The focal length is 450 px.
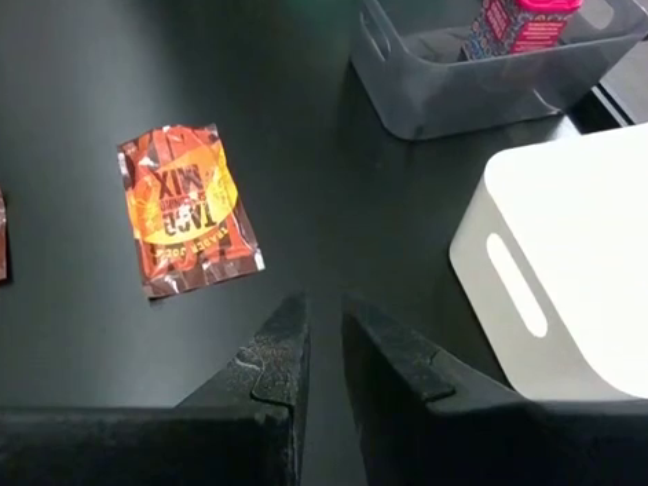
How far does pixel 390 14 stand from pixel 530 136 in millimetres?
162

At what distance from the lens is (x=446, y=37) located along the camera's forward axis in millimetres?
435

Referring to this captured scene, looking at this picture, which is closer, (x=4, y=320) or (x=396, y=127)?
(x=4, y=320)

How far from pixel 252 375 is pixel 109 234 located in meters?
0.268

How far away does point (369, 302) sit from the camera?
29.4cm

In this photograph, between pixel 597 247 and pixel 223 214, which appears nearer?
pixel 597 247

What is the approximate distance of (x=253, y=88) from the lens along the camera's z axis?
1.238ft

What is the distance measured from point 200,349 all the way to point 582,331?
201 millimetres

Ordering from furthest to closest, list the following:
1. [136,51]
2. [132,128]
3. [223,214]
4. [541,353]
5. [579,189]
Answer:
[136,51] → [132,128] → [223,214] → [579,189] → [541,353]

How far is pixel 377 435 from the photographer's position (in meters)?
0.081

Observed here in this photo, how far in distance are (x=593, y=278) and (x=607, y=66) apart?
20.3cm

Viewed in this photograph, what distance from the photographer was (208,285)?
286mm

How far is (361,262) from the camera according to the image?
0.308 m

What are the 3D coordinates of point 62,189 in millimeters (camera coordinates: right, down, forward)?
(-189, -39, 308)

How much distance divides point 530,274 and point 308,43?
11.71 inches

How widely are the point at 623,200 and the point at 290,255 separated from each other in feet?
0.653

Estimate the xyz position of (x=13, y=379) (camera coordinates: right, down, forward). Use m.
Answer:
(-0.180, 0.079, 0.244)

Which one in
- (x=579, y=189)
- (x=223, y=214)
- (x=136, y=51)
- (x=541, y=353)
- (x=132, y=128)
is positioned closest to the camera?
(x=541, y=353)

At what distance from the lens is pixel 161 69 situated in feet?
1.240

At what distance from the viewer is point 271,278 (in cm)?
29.4

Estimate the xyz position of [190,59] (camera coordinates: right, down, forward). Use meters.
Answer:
(-0.119, -0.162, 0.387)

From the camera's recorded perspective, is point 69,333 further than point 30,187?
No

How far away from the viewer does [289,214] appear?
12.60 inches
